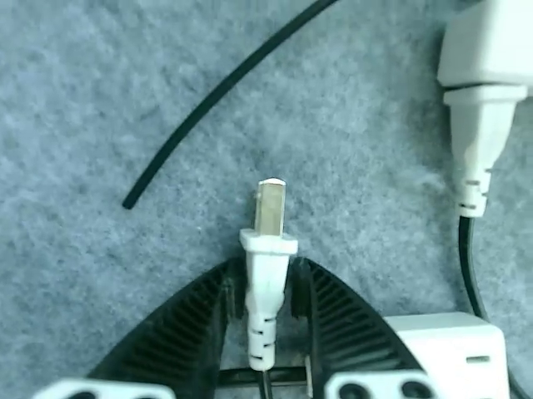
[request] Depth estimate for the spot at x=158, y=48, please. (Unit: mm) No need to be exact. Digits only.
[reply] 112
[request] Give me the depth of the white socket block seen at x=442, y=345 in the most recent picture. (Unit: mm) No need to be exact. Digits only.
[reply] 106
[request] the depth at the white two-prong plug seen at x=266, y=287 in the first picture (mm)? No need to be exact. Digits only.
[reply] 106
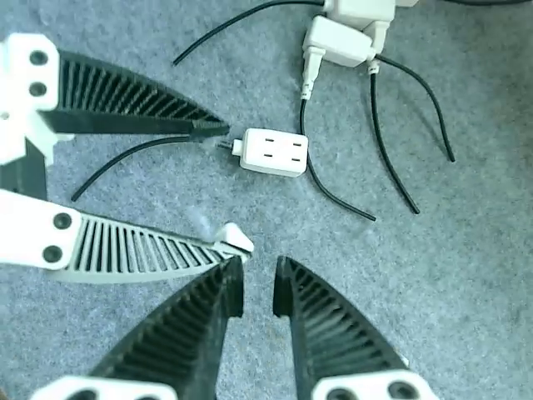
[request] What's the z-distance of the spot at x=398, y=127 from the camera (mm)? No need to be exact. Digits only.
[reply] 333
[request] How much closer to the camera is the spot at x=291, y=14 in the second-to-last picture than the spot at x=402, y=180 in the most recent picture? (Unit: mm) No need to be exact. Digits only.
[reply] 219
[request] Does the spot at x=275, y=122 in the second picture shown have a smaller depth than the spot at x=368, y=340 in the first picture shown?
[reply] No
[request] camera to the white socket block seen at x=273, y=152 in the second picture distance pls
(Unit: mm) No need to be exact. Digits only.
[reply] 282
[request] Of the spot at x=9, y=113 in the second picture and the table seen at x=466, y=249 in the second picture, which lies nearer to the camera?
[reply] spot at x=9, y=113 in the second picture
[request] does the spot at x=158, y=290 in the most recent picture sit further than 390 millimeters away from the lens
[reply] No
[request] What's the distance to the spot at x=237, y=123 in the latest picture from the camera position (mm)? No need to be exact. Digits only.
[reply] 296
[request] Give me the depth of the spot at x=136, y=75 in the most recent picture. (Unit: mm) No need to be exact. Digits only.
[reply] 140
